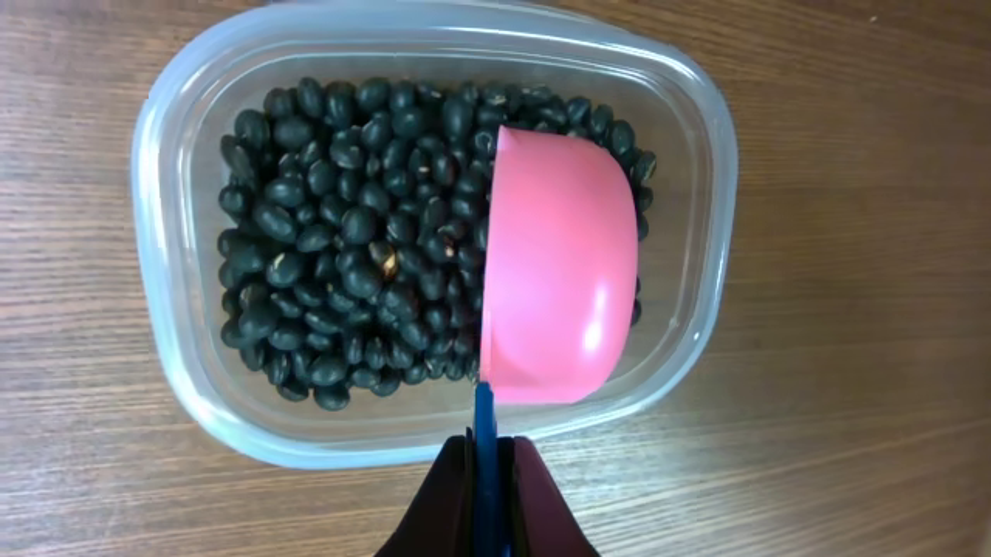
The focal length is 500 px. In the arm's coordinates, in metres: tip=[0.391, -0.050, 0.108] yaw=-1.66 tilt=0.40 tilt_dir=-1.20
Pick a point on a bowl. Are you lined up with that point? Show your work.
Bowl: pixel (442, 41)
Where the gripper would land: (421, 350)
Offset right in the image ≈ 0.006 m
Offset up in the image ≈ 0.082 m
Image right, in the arm's axes = (cos(yaw), sin(yaw)) = (cos(-1.66), sin(-1.66)) = (-0.089, -0.996)
Image up, in the arm's axes = (-sin(yaw), cos(yaw)) = (0.996, -0.089)
Move = offset right * image right + offset up * image up = 0.006 * (-0.089, -0.996) + 0.082 * (0.996, -0.089) = (0.081, -0.013) m
Goal = tip + move = (0.391, -0.050) + (0.081, -0.013) = (0.472, -0.063) m
Distance to move = sqrt(0.081^2 + (-0.013)^2) = 0.082 m
Lined up (within 0.02 m)? 0.082 >= 0.02, so no
